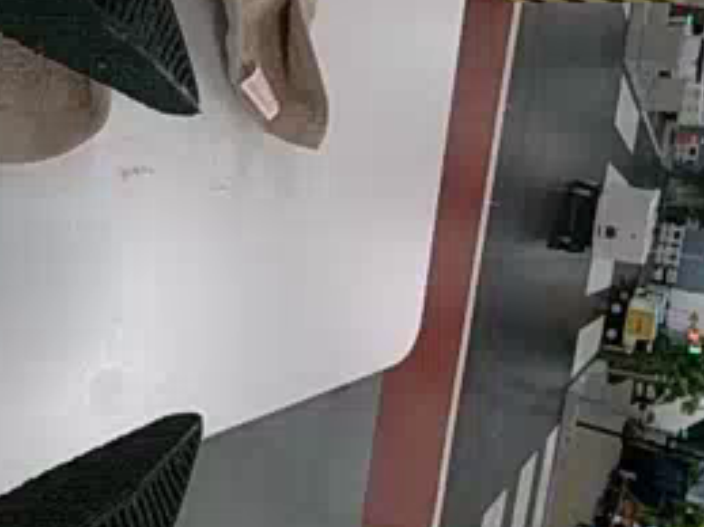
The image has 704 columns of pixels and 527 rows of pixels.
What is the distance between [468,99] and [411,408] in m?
1.410

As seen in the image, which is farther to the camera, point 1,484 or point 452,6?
point 452,6

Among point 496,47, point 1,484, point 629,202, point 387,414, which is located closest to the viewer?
point 1,484

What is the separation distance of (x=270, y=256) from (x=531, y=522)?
6111 mm

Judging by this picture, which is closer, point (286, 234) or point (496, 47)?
point (286, 234)

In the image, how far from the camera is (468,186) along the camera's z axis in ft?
9.076

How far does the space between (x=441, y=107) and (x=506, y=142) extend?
2786 millimetres

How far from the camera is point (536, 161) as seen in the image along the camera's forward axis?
373.6 centimetres

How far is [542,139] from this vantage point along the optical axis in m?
3.736

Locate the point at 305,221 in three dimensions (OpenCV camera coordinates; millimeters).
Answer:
(-27, -26, 376)

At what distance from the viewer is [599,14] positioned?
181.64 inches

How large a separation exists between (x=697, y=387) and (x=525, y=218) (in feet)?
19.039

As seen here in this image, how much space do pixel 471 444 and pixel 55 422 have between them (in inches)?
140.22

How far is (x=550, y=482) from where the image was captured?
6.184 metres

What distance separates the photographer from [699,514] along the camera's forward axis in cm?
1075.5

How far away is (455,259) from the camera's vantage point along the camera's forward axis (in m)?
2.789

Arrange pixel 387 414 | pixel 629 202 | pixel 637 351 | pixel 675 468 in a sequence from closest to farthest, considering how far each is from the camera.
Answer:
1. pixel 387 414
2. pixel 629 202
3. pixel 637 351
4. pixel 675 468

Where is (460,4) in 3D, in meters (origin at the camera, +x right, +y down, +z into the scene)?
(0.096, -0.228, 0.506)

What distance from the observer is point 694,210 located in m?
12.207

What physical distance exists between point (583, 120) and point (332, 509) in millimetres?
3894

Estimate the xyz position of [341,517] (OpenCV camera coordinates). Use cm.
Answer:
(-3.3, 94.6, 222.0)

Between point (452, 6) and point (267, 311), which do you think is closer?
point (267, 311)

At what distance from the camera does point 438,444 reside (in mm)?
3029
